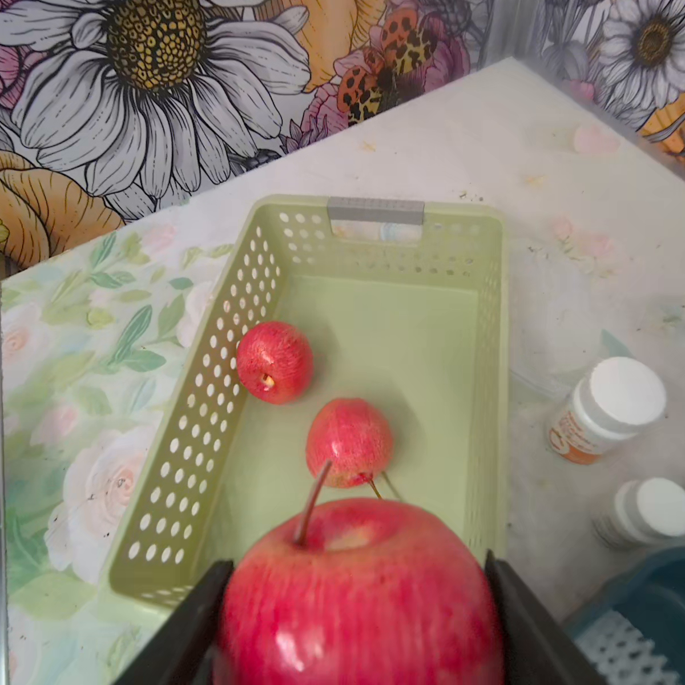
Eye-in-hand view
Estimate the distance from the camera to the red apple at [274, 360]. 0.287 meters
how far is the green basket at [385, 274] away from the gripper tips 0.298 meters
gripper axis vs the red apple at [274, 360]: inside 0.04 meters? Write 1 for yes and 0 for no. 0
